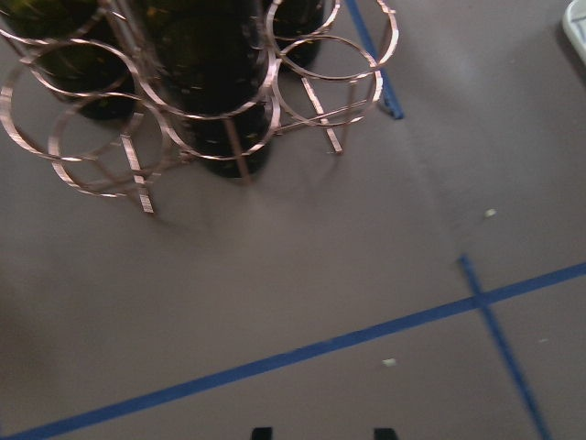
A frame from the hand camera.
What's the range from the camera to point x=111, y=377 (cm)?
33.4
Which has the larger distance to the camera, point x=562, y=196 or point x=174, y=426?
point x=562, y=196
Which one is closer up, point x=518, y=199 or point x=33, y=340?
point x=33, y=340
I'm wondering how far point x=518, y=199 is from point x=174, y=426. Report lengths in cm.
35.2
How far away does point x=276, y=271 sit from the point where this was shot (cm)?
36.3
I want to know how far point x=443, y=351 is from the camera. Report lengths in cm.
34.8
